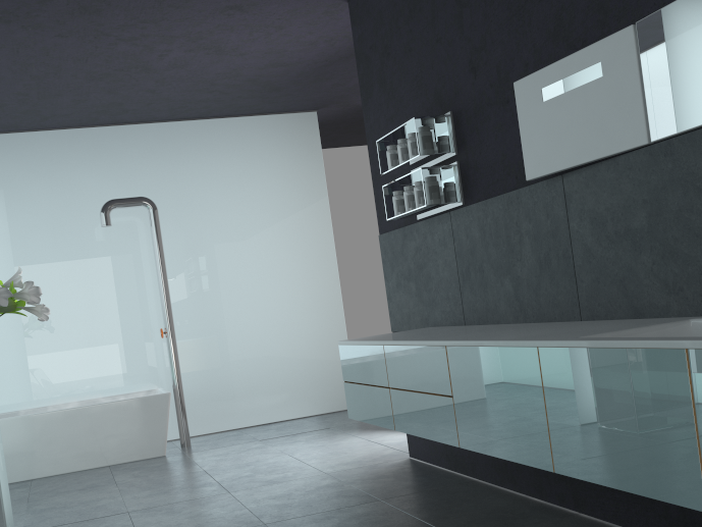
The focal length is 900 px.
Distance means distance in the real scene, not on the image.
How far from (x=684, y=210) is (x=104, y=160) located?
8.01 m

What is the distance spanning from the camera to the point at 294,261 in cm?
1122

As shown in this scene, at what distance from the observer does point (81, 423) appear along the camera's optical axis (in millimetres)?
9143

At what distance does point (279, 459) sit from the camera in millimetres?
8217

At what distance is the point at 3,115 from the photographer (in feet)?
31.4

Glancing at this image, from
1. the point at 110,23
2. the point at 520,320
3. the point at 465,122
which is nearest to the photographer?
the point at 520,320

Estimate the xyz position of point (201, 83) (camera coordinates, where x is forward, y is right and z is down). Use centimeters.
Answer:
(941, -154, -185)

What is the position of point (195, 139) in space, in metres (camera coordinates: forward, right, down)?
(10.96, -1.88, -1.49)

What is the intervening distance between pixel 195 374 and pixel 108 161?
2.70m

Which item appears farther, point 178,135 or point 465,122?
point 178,135

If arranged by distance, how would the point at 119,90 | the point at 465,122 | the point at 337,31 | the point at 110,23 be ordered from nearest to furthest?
the point at 465,122 → the point at 110,23 → the point at 337,31 → the point at 119,90

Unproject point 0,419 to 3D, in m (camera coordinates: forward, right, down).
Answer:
(8.92, -3.52, 1.56)

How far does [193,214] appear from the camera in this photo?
1087 cm

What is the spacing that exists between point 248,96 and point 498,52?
211 inches

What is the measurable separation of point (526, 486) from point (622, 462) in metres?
2.38

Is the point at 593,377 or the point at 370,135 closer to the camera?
the point at 593,377

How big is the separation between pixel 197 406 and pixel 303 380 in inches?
52.9

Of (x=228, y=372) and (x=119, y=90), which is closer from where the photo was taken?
(x=119, y=90)

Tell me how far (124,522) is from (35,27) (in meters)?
3.84

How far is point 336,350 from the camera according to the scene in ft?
37.1

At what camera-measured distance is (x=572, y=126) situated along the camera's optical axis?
4.53 m

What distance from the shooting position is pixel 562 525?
481 cm

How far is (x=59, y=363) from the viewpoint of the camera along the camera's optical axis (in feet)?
33.6
